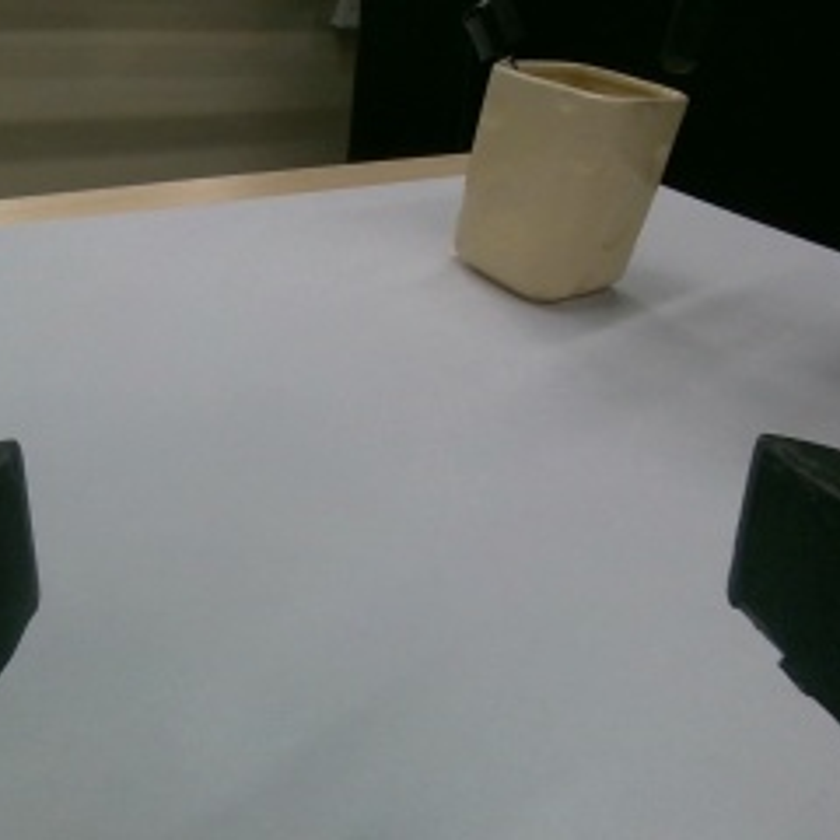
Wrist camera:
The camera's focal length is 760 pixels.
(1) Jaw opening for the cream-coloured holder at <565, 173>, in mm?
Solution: 97 mm
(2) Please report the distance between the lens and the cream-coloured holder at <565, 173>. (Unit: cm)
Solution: 37.1 cm
